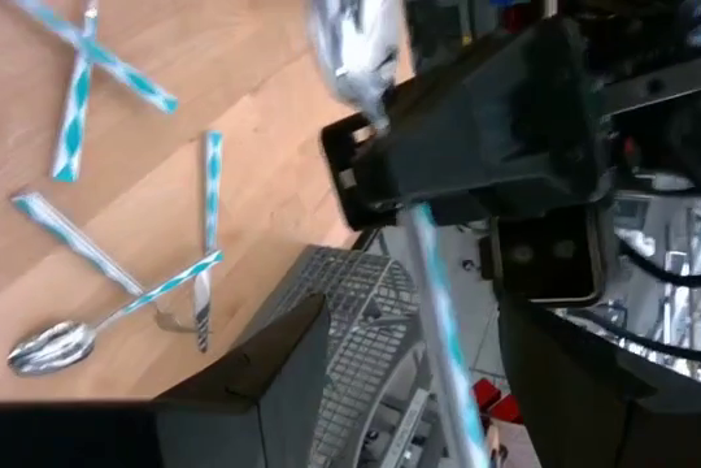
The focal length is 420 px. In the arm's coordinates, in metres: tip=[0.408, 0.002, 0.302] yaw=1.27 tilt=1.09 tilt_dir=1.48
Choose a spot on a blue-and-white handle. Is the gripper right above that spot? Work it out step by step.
Blue-and-white handle: pixel (449, 377)
Going straight down, the gripper lands: left of the picture
Gap right in the picture ≈ 0.011 m
Gap up in the picture ≈ -0.023 m
Picture right, in the arm's axes = (cos(yaw), sin(yaw)) = (cos(1.27), sin(1.27)) = (0.296, 0.955)
Picture up, in the arm's axes = (-sin(yaw), cos(yaw)) = (-0.955, 0.296)
Move = gap right * picture right + gap up * picture up = 0.011 * (0.296, 0.955) + (-0.023) * (-0.955, 0.296) = (0.025, 0.004) m
New position = tip + move = (0.408, 0.002) + (0.025, 0.004) = (0.433, 0.006) m
Distance to move = sqrt(0.025^2 + 0.004^2) = 0.025 m
Lined up (within 0.02 m)? 0.025 >= 0.02, so no
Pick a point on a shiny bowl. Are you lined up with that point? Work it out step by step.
Shiny bowl: pixel (358, 52)
Going straight down, the gripper lands: left of the picture
Gap right in the picture ≈ 0.006 m
Gap up in the picture ≈ 0.067 m
Picture right, in the arm's axes = (cos(yaw), sin(yaw)) = (cos(1.27), sin(1.27)) = (0.296, 0.955)
Picture up, in the arm's axes = (-sin(yaw), cos(yaw)) = (-0.955, 0.296)
Move = gap right * picture right + gap up * picture up = 0.006 * (0.296, 0.955) + 0.067 * (-0.955, 0.296) = (-0.062, 0.026) m
New position = tip + move = (0.408, 0.002) + (-0.062, 0.026) = (0.346, 0.028) m
Distance to move = sqrt((-0.062)^2 + 0.026^2) = 0.067 m
Lined up (within 0.02 m)? 0.067 >= 0.02, so no
